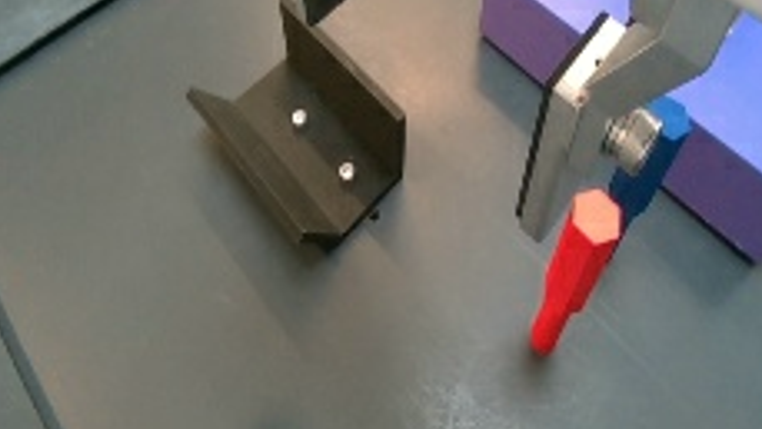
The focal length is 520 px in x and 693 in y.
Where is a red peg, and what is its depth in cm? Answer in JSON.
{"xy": [573, 274], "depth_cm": 24.2}
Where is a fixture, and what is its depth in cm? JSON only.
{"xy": [307, 134], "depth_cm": 36.8}
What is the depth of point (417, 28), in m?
0.424
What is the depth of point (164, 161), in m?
0.363
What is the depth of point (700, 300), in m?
0.321
